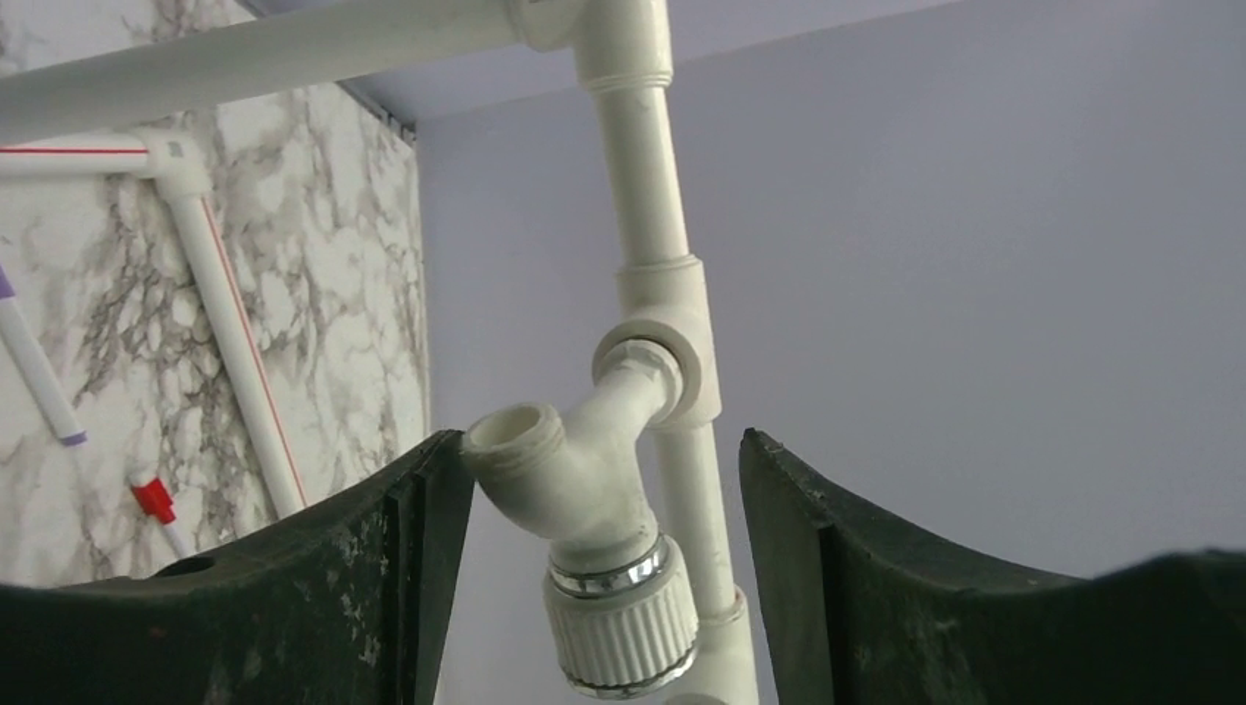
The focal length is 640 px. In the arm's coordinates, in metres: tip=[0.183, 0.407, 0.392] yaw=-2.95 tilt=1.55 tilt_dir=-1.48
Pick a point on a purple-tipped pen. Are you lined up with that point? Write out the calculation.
Purple-tipped pen: at (43, 389)
Spot straight below the gripper: (604, 437)
Gap right in the image ≈ 0.101 m (measured in the arm's xy plane; from this camera angle, the point appears left of the landing spot)
Gap up in the image ≈ 0.124 m
Image right, in the arm's axes = (cos(yaw), sin(yaw)) = (cos(-2.95), sin(-2.95)) = (-0.982, -0.190)
Image up, in the arm's axes = (-sin(yaw), cos(yaw)) = (0.190, -0.982)
Move = gap right × image right + gap up × image up = 0.101 × (-0.982, -0.190) + 0.124 × (0.190, -0.982) = (-0.076, -0.141) m
Target = tip + move = (0.183, 0.407) + (-0.076, -0.141) = (0.107, 0.266) m
Length of the move = √((-0.076)² + (-0.141)²) = 0.160 m
Lined up (within 0.02 m)? 0.160 ≥ 0.02, so no
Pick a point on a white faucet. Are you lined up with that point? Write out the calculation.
White faucet: at (588, 500)
Spot straight below the gripper: (604, 437)
Gap right in the image ≈ -0.003 m
Gap up in the image ≈ -0.016 m
Image right, in the arm's axes = (cos(yaw), sin(yaw)) = (cos(-2.95), sin(-2.95)) = (-0.982, -0.190)
Image up, in the arm's axes = (-sin(yaw), cos(yaw)) = (0.190, -0.982)
Move = gap right × image right + gap up × image up = -0.003 × (-0.982, -0.190) + (-0.016) × (0.190, -0.982) = (0.000, 0.016) m
Target = tip + move = (0.183, 0.407) + (0.000, 0.016) = (0.183, 0.423) m
Length of the move = √(0.000² + 0.016²) = 0.016 m
Lined up (within 0.02 m)? 0.016 < 0.02, so yes
